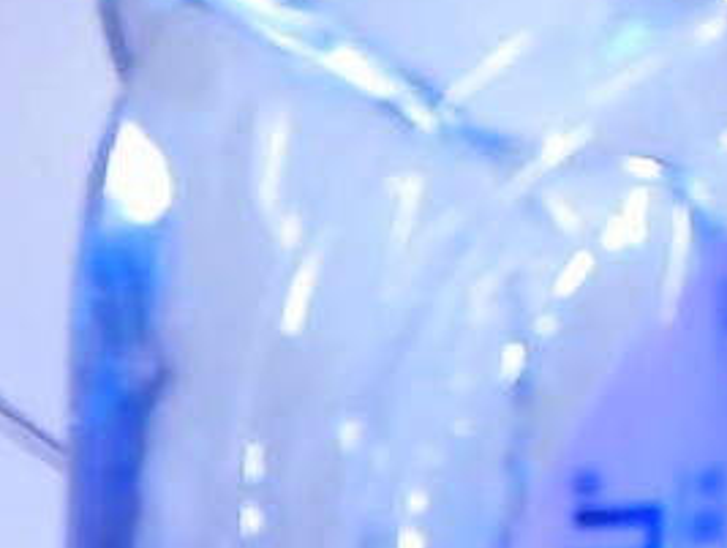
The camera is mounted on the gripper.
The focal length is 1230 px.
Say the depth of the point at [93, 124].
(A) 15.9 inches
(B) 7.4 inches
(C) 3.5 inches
A
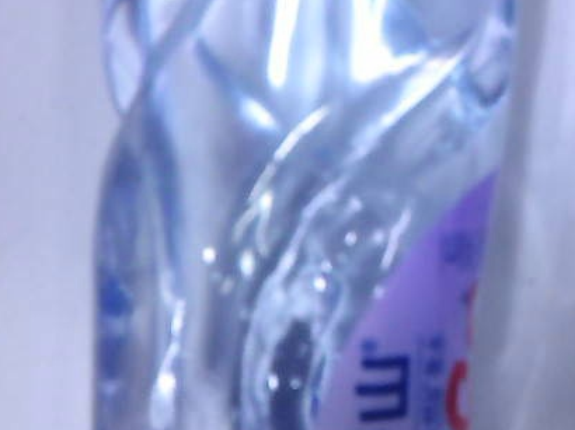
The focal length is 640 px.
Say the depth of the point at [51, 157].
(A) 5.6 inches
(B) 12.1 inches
A
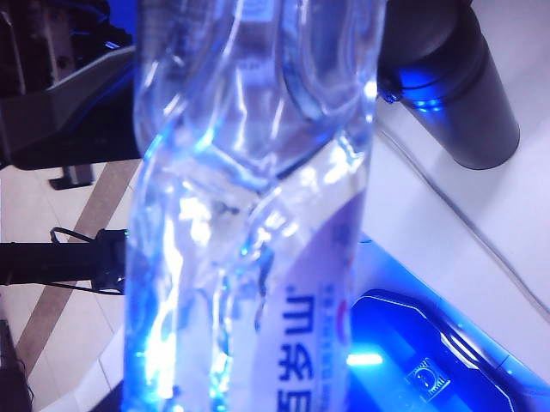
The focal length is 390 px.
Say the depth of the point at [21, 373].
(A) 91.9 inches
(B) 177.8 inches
A
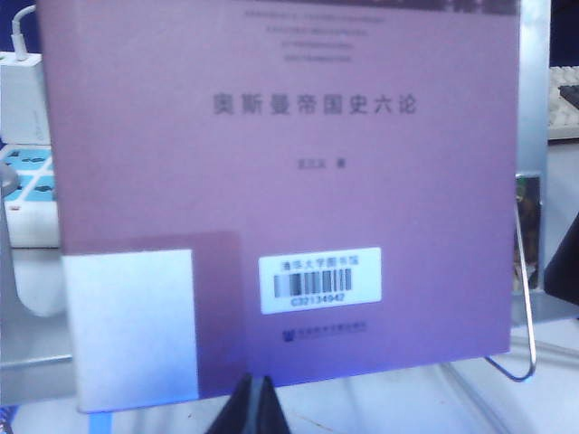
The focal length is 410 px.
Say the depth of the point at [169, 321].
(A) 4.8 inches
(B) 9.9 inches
A
